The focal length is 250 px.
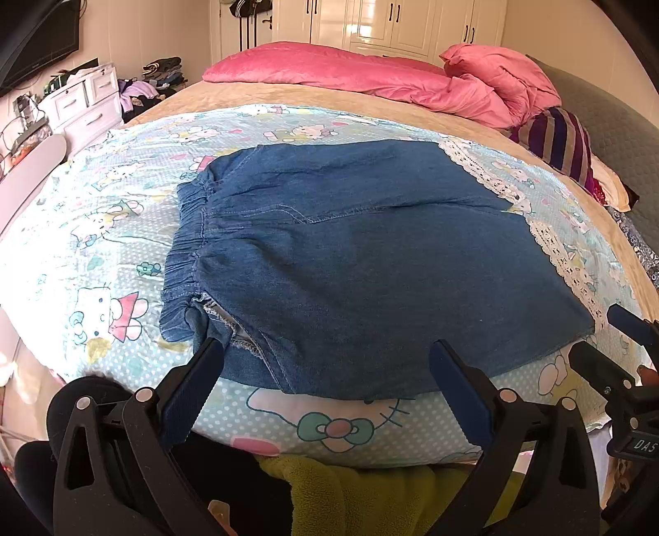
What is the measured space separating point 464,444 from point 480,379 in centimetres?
12.0

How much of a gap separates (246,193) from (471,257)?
24.5cm

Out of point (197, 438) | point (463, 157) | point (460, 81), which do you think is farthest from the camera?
point (460, 81)

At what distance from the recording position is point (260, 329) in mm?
149

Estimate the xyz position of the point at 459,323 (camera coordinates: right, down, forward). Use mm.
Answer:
(105, 42, 180)

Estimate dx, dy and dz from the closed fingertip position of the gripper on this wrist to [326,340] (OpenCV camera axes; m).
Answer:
(-0.001, 0.010, 0.029)

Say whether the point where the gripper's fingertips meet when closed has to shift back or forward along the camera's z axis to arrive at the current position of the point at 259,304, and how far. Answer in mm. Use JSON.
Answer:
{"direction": "forward", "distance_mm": 29}

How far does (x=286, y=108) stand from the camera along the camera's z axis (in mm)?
506

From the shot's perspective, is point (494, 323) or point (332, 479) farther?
point (494, 323)

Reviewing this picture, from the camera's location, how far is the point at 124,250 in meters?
0.21

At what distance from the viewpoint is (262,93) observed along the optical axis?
67.6 centimetres

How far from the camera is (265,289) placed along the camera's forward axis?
17.0 centimetres

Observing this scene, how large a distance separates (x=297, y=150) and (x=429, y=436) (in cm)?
34.9

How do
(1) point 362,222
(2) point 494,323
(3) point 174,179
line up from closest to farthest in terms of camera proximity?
(2) point 494,323, (1) point 362,222, (3) point 174,179

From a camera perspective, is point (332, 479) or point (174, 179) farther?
point (174, 179)

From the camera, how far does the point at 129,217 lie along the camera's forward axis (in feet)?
0.82

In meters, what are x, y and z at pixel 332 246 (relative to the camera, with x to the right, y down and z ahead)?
(0.004, -0.022, 0.222)

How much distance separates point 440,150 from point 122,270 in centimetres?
53.2

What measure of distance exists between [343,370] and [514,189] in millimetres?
454

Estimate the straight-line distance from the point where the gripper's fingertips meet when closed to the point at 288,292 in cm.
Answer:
5.4

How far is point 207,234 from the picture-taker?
209 mm

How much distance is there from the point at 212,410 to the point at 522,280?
0.31 metres

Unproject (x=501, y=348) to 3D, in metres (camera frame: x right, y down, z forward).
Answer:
(0.143, 0.063, 0.165)

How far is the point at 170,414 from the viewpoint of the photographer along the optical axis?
58mm

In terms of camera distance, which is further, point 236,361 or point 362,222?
point 362,222

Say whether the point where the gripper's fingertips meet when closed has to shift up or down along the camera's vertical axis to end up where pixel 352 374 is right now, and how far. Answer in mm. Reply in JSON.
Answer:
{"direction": "down", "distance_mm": 31}

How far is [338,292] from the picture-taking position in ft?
0.63
